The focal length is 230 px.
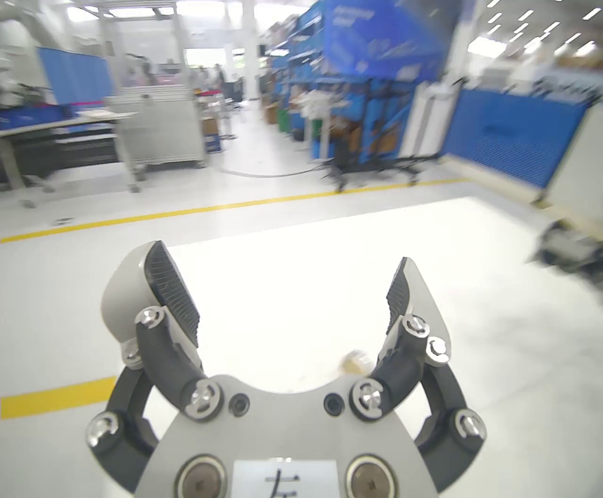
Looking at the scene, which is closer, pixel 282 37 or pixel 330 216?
pixel 330 216

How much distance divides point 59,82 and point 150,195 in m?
3.446

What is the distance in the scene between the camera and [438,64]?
229.7 cm

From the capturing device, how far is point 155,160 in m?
2.772

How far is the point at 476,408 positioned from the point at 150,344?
1.252ft

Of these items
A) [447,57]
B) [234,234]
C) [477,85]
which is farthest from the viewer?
[477,85]

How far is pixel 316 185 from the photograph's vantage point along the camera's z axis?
8.639ft

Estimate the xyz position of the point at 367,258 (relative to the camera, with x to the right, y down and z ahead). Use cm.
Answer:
(16.1, 2.0, 48.5)

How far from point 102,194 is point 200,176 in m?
1.055

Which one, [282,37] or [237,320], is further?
[282,37]

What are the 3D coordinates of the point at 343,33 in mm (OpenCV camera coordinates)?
(452, -1935, 1907)

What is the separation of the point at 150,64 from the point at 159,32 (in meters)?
0.349

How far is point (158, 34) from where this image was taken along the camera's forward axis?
7.549 ft

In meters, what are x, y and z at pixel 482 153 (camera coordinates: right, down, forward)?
(2.338, -1.172, 2.640)

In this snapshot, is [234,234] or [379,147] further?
[379,147]

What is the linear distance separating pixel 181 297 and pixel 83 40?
659.9 centimetres

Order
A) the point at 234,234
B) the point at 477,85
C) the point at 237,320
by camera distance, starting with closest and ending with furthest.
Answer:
the point at 237,320
the point at 234,234
the point at 477,85

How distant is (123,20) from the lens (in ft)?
6.790

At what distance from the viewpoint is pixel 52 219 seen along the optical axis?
1.928 m

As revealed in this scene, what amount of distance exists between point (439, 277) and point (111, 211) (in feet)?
8.530

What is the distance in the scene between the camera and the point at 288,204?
223.1 centimetres

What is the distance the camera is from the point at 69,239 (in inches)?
65.54

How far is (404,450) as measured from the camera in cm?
5.1
